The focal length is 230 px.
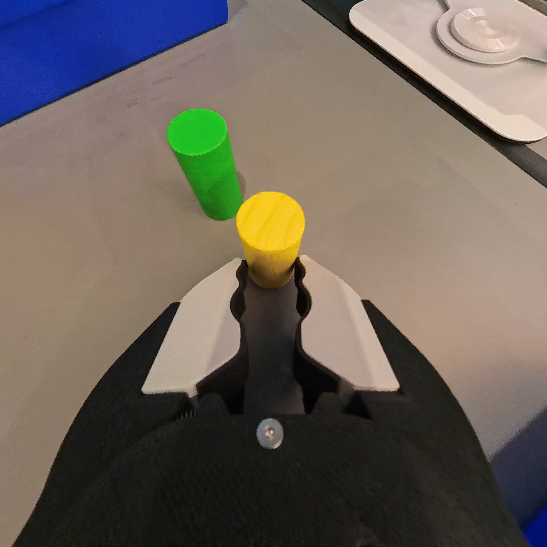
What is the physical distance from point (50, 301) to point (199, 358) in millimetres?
146

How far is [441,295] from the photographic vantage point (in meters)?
0.150

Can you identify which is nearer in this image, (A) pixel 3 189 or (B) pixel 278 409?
(B) pixel 278 409

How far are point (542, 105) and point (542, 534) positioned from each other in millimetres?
298

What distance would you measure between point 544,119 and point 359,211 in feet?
0.605

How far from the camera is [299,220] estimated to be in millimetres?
100

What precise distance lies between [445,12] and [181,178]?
1.027 feet

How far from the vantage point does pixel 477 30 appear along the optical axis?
215 mm

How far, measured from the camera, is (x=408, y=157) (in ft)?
0.609

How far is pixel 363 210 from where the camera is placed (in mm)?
171

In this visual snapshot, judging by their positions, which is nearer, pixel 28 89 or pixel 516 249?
pixel 516 249

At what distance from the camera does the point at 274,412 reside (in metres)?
0.130

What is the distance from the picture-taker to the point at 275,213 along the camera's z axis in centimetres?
10.1

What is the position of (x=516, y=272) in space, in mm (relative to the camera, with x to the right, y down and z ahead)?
(164, 0, 154)

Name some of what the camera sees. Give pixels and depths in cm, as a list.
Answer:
- grey table (355, 207): 17.1 cm

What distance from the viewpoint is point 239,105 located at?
0.205 meters

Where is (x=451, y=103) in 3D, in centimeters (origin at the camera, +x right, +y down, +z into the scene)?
(15.9, -15.1, 20.4)

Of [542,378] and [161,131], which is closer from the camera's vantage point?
[542,378]
